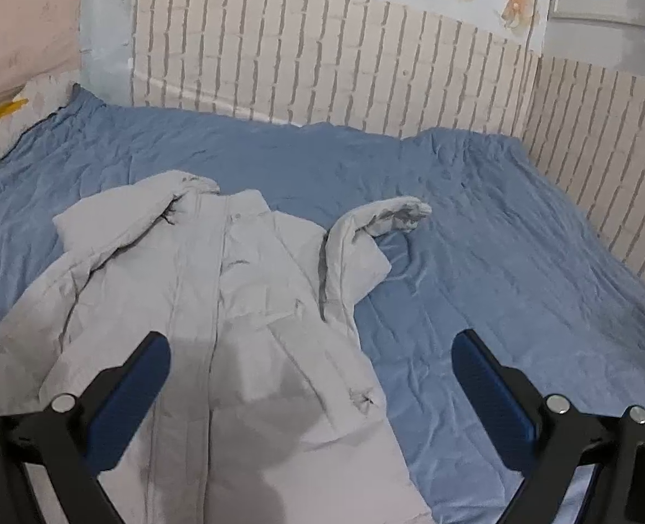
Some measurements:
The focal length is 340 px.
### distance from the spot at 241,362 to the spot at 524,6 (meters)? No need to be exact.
Around 1.68 m, point to point.

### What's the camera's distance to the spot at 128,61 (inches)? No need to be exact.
Approximately 42 in.

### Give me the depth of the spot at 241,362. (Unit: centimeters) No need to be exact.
Estimated at 36 cm.

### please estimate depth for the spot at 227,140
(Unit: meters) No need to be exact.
1.05 m.

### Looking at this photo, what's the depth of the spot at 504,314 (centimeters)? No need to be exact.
Looks like 60 cm.

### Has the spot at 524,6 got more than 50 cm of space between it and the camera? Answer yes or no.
yes

